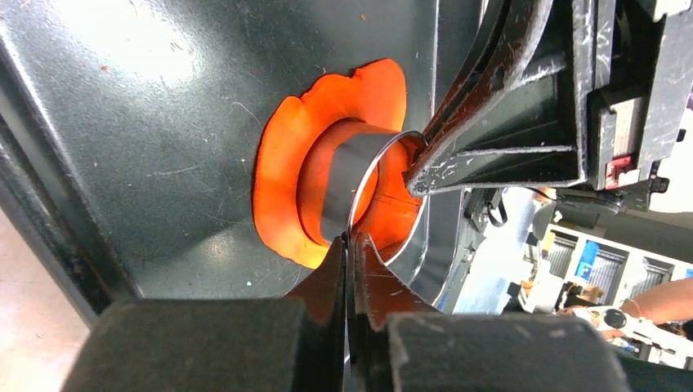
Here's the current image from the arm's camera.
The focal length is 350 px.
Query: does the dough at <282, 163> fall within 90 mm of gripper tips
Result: Yep.
